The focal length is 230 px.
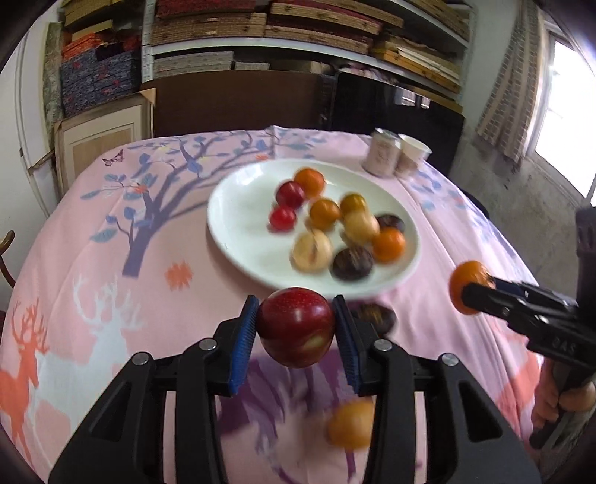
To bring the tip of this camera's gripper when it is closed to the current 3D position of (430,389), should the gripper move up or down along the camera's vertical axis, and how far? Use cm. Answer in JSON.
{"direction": "down", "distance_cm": 1.8}

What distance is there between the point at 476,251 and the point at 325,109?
3.344 ft

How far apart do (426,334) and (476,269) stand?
0.316 feet

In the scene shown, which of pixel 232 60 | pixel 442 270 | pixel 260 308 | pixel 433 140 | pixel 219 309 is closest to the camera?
pixel 260 308

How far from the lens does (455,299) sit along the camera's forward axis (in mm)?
141

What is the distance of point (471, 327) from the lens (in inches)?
7.89

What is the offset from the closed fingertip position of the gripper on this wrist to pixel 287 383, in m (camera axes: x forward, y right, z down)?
(0.025, -0.005, 0.073)

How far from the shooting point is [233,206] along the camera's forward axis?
27.4cm

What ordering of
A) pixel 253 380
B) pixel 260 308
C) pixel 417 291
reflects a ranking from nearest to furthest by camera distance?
pixel 260 308, pixel 253 380, pixel 417 291

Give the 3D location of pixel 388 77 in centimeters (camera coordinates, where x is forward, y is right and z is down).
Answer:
(103.8, 57.9, -103.3)

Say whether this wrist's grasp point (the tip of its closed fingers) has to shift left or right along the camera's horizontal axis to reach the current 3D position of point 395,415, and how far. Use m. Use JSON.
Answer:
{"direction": "right", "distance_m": 0.027}

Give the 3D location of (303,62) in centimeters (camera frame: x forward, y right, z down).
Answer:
(89.9, 4.4, -93.8)

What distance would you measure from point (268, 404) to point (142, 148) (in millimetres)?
537

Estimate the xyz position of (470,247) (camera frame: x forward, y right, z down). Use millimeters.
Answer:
(301, 295, 3)

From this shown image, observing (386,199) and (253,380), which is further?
(386,199)

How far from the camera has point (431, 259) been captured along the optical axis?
0.277 metres

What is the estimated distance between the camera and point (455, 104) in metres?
1.031

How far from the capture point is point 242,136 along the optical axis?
0.470m

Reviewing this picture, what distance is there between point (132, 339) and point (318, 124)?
3.916ft

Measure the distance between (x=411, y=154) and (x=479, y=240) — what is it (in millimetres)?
217

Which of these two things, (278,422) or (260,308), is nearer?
(260,308)

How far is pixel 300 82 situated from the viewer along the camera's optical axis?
906 millimetres

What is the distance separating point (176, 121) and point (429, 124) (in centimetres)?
139.0

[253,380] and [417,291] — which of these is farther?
[417,291]

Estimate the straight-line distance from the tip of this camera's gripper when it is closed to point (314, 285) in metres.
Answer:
0.087

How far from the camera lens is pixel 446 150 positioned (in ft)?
3.914

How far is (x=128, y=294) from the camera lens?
0.601ft
